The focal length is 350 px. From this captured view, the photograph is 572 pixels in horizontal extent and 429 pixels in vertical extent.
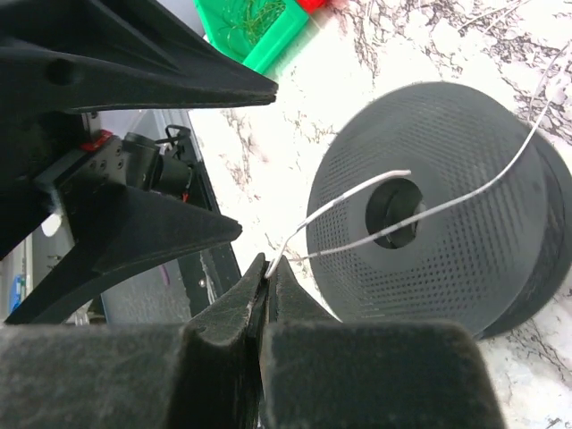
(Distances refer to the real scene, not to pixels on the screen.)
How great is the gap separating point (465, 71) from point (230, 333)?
0.352 m

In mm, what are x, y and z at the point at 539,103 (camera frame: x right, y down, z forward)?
(206, -93, 284)

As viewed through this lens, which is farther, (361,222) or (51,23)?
(361,222)

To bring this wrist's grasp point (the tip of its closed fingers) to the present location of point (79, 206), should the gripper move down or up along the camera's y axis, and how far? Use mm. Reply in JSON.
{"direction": "up", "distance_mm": 25}

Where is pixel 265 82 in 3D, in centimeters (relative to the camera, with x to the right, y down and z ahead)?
(-0.9, -5.6, 14.5)

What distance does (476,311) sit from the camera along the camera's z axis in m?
0.228

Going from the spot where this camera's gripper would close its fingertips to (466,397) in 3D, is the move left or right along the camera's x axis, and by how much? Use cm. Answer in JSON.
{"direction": "right", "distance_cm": 2.1}

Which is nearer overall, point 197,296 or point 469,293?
point 469,293

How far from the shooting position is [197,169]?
59.2cm

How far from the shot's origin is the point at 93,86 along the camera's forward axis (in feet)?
0.360

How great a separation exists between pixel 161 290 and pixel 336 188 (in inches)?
17.13

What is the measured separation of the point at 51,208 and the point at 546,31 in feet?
1.253

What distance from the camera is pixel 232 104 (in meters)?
0.137

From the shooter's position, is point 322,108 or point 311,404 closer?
point 311,404

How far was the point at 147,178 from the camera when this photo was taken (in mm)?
514

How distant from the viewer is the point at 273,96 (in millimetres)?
144

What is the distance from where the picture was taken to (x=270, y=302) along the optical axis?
3.67 inches

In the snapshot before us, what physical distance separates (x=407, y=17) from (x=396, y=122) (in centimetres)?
16.9

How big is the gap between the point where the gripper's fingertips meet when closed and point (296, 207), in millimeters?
294

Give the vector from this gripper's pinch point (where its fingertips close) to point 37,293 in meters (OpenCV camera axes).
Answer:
(-0.112, 0.016, 0.013)

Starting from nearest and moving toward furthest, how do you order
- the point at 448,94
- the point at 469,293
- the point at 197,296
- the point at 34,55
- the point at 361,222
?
the point at 34,55
the point at 469,293
the point at 448,94
the point at 361,222
the point at 197,296

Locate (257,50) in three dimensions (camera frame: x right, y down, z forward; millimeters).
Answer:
(-41, -223, 466)

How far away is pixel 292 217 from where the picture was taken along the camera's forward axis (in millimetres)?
443

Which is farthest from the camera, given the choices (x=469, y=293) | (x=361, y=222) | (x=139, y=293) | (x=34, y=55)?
(x=139, y=293)

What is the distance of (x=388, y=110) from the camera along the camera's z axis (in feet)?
0.968

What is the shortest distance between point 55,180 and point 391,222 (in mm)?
240

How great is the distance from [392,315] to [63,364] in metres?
0.264
